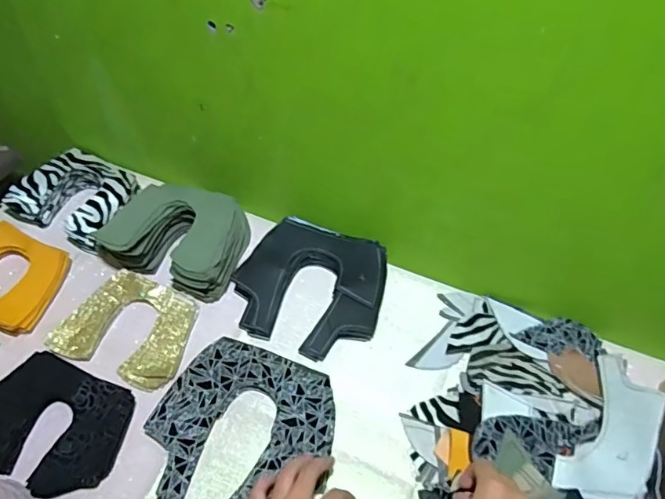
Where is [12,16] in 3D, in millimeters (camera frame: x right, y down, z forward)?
(-469, -341, 762)

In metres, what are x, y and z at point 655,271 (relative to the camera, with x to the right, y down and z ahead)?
(0.410, 0.027, 0.682)

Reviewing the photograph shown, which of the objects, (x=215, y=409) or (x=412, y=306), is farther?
(x=412, y=306)

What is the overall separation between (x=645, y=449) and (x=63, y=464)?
592mm

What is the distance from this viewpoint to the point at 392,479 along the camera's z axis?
1.910 feet

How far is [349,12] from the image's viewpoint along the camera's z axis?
20.67 inches

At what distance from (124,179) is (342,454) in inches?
19.96

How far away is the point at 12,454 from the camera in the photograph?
1.858 feet

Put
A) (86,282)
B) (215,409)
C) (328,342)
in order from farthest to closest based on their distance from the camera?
(86,282) > (328,342) > (215,409)

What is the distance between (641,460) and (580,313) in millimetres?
236

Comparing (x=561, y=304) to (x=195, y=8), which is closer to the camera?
(x=195, y=8)

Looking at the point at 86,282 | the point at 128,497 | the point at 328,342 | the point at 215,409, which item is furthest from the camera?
the point at 86,282

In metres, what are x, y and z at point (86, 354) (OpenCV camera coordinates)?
(-0.304, 0.129, 0.646)

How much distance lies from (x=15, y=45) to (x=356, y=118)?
580mm

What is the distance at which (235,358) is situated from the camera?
0.634m

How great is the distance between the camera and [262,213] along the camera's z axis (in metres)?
0.813

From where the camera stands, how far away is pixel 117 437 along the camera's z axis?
57.3cm

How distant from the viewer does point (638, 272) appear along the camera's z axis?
0.685 meters

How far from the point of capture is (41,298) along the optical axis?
2.250ft

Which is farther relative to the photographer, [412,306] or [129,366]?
[412,306]

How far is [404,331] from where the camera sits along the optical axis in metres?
0.703

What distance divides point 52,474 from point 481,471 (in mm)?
426

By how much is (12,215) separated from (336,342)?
0.498 meters
